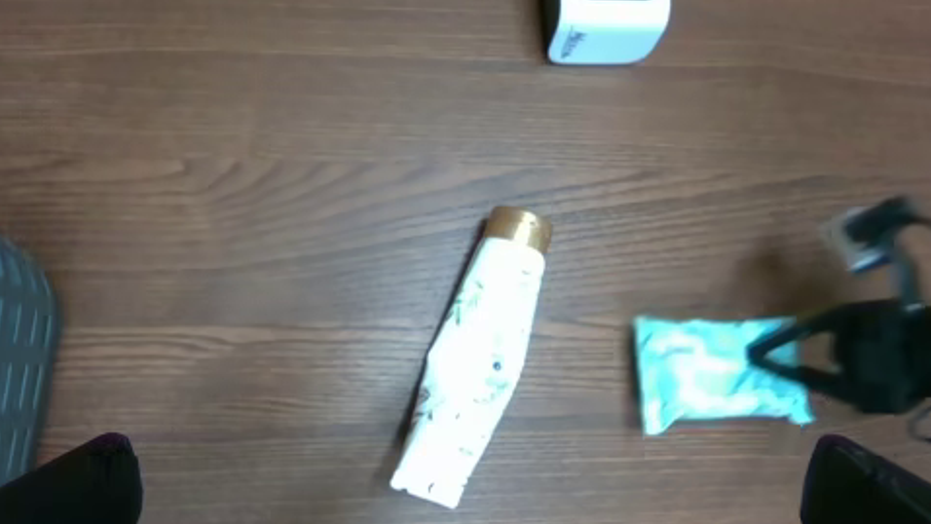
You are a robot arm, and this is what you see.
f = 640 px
### The packet sits on which side of the fingers, left or right?
Right

### For this image, determine the depth of the packet. Give it in centimeters.
45.2 centimeters

